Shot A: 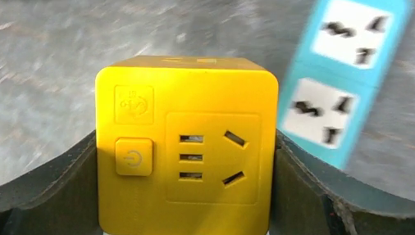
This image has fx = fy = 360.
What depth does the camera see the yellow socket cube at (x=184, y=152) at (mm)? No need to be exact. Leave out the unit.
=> 114
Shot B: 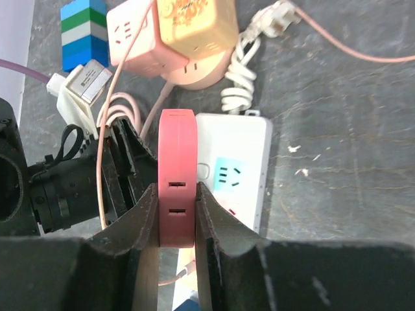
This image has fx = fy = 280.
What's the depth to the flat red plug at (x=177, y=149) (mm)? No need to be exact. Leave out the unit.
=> 121
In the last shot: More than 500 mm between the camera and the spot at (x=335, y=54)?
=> No
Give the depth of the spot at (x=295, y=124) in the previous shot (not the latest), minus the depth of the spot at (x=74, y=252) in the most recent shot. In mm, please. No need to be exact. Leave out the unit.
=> 180
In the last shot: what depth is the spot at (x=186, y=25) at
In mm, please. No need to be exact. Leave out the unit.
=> 238
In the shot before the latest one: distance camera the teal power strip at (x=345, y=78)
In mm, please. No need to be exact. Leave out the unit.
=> 206
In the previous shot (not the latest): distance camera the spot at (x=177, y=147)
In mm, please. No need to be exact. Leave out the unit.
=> 114
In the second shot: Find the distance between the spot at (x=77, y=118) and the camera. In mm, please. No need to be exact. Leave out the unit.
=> 247
